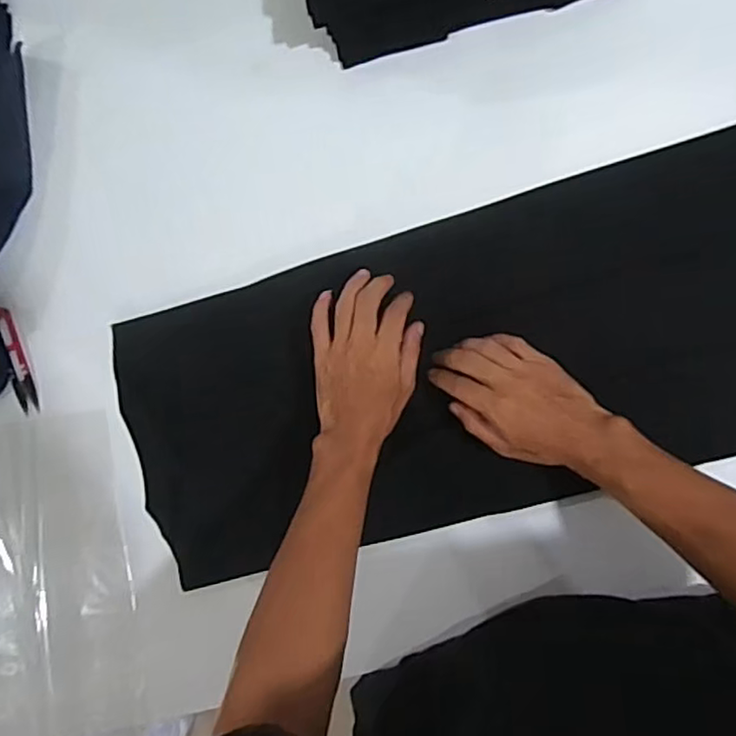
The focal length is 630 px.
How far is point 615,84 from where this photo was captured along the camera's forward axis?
1.998ft

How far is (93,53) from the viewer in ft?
2.229

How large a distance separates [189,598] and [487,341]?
0.410 meters

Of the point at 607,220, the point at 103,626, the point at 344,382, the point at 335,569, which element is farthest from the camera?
the point at 103,626

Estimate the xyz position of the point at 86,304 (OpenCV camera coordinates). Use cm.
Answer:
(-30.4, -6.9, 69.9)

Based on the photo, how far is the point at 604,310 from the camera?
635 mm

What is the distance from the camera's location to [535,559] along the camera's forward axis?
2.011ft

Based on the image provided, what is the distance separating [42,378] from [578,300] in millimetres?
581

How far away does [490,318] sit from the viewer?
658mm

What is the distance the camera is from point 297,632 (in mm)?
451

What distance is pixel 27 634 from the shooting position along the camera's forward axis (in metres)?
0.705

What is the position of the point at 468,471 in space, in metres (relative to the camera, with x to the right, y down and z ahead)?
(0.106, 0.109, 0.660)

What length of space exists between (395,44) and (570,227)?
0.247 meters

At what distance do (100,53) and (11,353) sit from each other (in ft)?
1.095

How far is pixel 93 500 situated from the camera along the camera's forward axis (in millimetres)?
697

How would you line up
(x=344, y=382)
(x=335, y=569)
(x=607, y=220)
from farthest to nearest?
(x=607, y=220), (x=344, y=382), (x=335, y=569)

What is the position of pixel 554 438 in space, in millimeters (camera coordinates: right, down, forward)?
(159, 60, 532)

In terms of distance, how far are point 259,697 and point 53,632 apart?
0.402 meters

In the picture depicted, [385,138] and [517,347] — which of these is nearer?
[517,347]

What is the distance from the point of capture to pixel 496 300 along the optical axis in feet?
2.161

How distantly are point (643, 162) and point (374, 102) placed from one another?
27.6 centimetres

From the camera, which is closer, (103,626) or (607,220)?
(607,220)

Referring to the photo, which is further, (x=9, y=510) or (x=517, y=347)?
(x=9, y=510)
